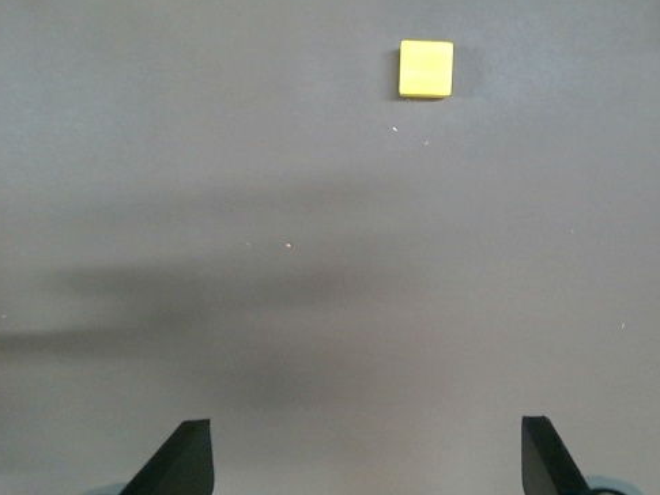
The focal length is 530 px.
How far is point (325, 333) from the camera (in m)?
0.610
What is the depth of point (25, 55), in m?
0.544
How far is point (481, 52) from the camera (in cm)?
54.3
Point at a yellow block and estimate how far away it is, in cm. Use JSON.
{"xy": [426, 68], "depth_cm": 50.0}
